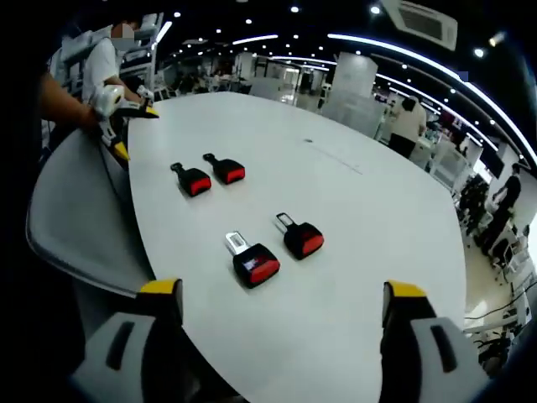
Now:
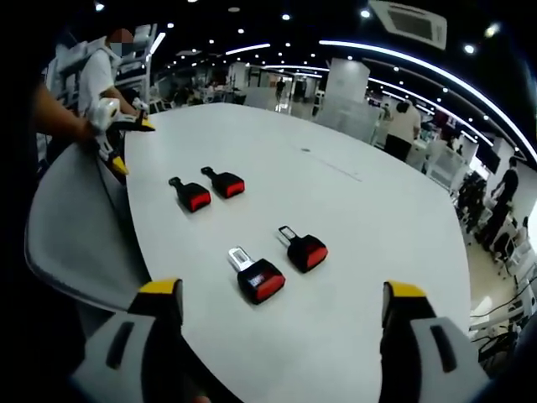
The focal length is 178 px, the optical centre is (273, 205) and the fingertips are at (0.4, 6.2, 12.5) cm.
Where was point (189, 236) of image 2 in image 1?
[188, 221]
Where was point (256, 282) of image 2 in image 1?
[251, 266]
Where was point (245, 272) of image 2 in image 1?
[240, 256]
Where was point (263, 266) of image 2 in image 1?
[259, 250]
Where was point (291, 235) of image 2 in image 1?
[288, 222]
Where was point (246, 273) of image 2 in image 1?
[241, 256]
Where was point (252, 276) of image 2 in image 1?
[248, 260]
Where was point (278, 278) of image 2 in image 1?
[272, 263]
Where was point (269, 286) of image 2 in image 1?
[264, 270]
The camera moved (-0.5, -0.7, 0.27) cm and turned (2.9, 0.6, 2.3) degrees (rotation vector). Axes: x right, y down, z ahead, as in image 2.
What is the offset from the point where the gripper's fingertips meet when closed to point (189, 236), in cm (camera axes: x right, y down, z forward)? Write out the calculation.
Match in image 1: (188, 221)
Lens distortion: small
Corrected for the turn = (188, 221) rotated by (-2.9, -0.6, -2.3) degrees = (186, 234)
Parallax in x = 186 − 189 = -3 px, too small to triangulate
Estimated depth ≈ 27.0 cm
Right of the camera ≈ -14.2 cm
Down from the camera ≈ 5.1 cm
From the fingertips = (right, down, depth) − fingertips = (-14.2, 5.1, 27.0) − (0.4, 6.2, 12.5) = (-14.6, -1.1, 14.5) cm
Between the fingers? no
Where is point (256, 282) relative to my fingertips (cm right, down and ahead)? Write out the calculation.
Match in image 1: (251, 266)
Lens distortion: small
Corrected for the turn = (251, 266) rotated by (-2.9, -0.6, -2.3) degrees = (251, 277)
Parallax in x = 251 − 256 = -5 px, too small to triangulate
Estimated depth ≈ 19.9 cm
Right of the camera ≈ -2.1 cm
Down from the camera ≈ 9.2 cm
From the fingertips = (right, down, depth) − fingertips = (-2.1, 9.2, 19.9) − (0.4, 6.2, 12.5) = (-2.5, 3.0, 7.4) cm
Between the fingers? no
